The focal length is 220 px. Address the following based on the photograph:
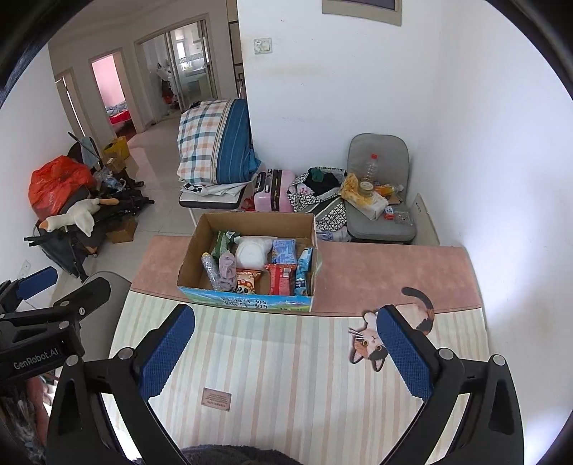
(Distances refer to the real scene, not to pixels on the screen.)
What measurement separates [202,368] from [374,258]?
605mm

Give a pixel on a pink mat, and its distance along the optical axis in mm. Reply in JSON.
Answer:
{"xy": [394, 272], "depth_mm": 637}

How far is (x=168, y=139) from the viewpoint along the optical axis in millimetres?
3045

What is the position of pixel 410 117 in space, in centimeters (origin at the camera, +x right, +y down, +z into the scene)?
(71.6, -71.3, 95.6)

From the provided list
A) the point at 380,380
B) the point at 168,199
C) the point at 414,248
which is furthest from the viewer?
the point at 168,199

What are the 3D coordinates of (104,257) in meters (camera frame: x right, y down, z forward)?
(-1.703, 0.143, 1.576)

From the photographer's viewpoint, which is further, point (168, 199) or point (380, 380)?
point (168, 199)

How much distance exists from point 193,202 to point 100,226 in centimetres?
114.5

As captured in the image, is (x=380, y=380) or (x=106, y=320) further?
(x=106, y=320)

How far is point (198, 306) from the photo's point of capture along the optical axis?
0.592m

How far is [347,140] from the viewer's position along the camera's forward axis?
1164mm

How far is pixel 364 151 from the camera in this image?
1150mm

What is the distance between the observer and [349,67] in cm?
82.0

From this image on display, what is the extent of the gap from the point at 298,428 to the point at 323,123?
1343 millimetres

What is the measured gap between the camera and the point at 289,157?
1314 millimetres

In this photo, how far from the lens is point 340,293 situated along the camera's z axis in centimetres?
60.5

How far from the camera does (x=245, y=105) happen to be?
122.6 centimetres

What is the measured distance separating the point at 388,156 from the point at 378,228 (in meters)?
0.451
